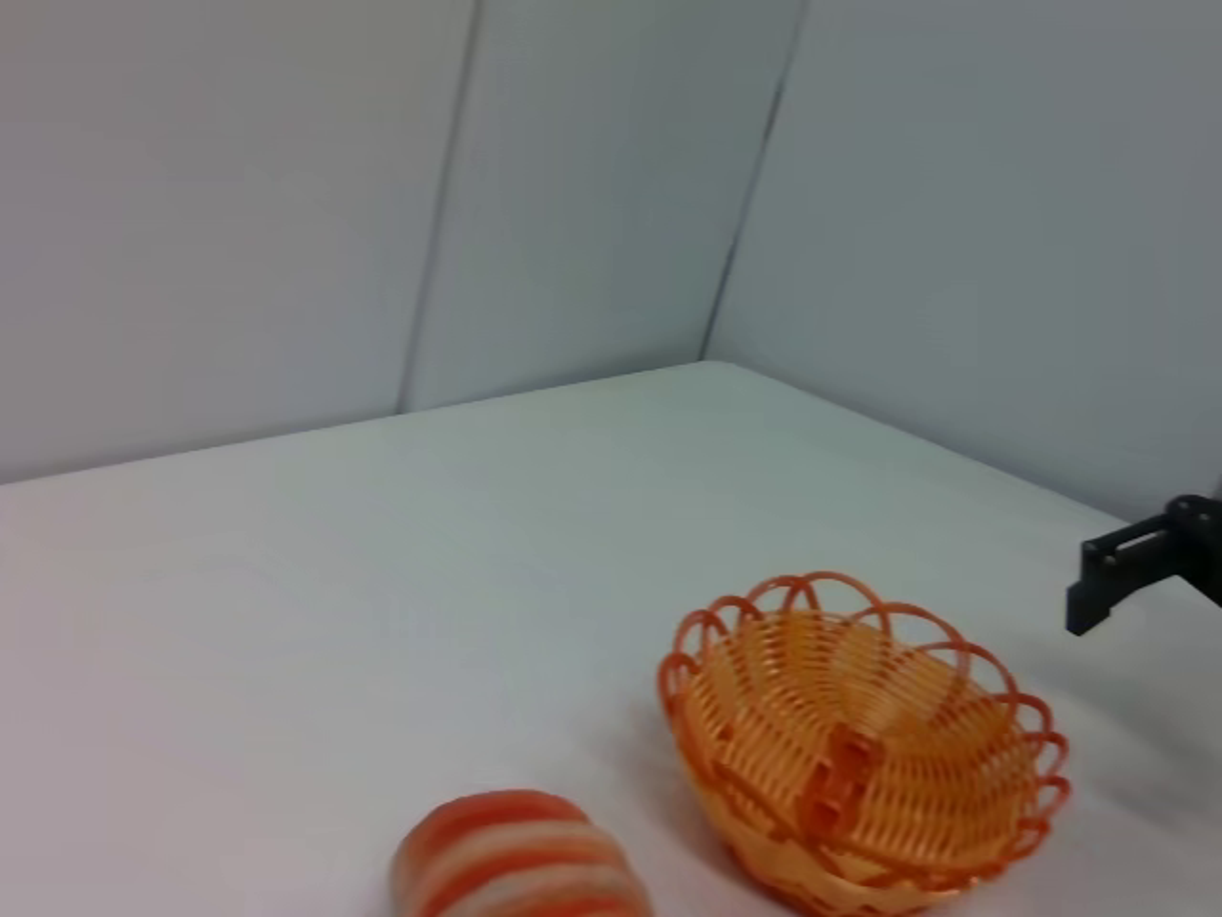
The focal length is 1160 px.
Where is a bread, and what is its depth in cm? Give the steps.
Position in the image: (520, 862)
Endpoints: (396, 853), (623, 853)
Size in the image = 623 - 396 = 227 px
Physical size ≈ 5.3 cm
Distance from the camera = focal length · physical size / size in the image = 1160 · 5.3 / 227 = 27.1 cm
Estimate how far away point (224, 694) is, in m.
0.355
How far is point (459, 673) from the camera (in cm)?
40.0
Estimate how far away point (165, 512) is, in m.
0.449
